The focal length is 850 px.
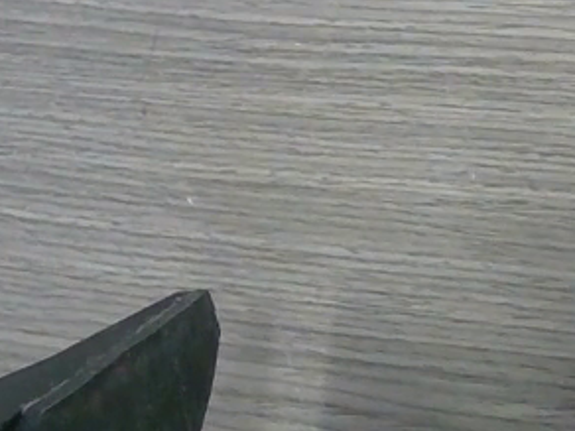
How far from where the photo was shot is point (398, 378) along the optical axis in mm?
183

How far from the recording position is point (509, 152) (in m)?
0.194

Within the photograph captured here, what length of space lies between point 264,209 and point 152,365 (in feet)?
0.285

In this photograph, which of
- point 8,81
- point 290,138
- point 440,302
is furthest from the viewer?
point 8,81

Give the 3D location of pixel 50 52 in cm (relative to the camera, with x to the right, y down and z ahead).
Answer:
(-6.4, -4.5, 25.6)

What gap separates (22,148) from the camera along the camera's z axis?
24.5cm

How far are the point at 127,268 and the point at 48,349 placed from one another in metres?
0.026

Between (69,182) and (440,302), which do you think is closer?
(440,302)

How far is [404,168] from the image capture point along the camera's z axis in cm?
20.2

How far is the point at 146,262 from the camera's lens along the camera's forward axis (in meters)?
0.217

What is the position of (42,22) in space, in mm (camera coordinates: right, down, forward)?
(-67, -55, 262)

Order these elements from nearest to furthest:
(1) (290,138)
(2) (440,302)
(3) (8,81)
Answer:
(2) (440,302)
(1) (290,138)
(3) (8,81)

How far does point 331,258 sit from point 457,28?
6.7 cm

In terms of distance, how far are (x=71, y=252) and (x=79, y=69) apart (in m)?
0.054

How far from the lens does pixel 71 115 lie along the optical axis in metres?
0.244

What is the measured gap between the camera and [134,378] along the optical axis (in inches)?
4.82

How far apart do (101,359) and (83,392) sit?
0.037 ft

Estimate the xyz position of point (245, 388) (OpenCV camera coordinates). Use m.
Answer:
(-0.008, 0.039, 0.195)

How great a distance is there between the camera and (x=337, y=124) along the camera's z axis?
213 mm

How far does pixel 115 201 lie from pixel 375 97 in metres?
0.071

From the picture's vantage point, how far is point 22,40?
26.2 cm

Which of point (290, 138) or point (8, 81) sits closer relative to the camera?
point (290, 138)

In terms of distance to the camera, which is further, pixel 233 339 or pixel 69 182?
pixel 69 182
